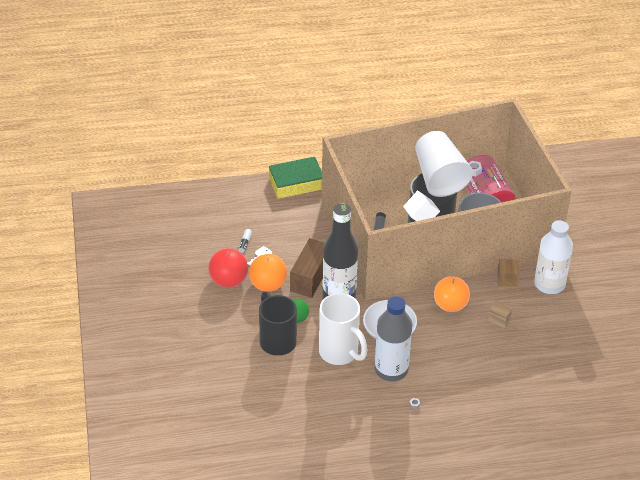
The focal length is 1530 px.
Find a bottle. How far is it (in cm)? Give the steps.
Position in the image: (393, 341)
Opposite edges: (376, 337), (410, 339)
Apparent size = sqrt((410 - 376)^2 + (339 - 337)^2) = 34 px
True size ≈ 5.7 cm
Distance = focal length * true size / apparent size = 1530 * 5.7 / 34 = 256.5 cm
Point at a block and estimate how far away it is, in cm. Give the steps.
Position in the image: (308, 269)
Opposite edges: (300, 294), (317, 241)
Apparent size = sqrt((317 - 300)^2 + (294 - 241)^2) = 56 px
True size ≈ 10.3 cm
Distance = focal length * true size / apparent size = 1530 * 10.3 / 56 = 281.4 cm
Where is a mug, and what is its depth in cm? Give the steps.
Position in the image: (277, 324)
Opposite edges: (278, 295), (278, 355)
Apparent size = 355 - 295 = 60 px
True size ≈ 10.4 cm
Distance = focal length * true size / apparent size = 1530 * 10.4 / 60 = 265.2 cm
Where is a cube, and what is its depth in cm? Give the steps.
Position in the image: (508, 272)
Opposite edges: (508, 259), (508, 285)
Apparent size = 285 - 259 = 26 px
True size ≈ 4.7 cm
Distance = focal length * true size / apparent size = 1530 * 4.7 / 26 = 276.6 cm
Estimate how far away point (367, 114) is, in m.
4.07
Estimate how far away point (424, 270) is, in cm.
274.4
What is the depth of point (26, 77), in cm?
415.9
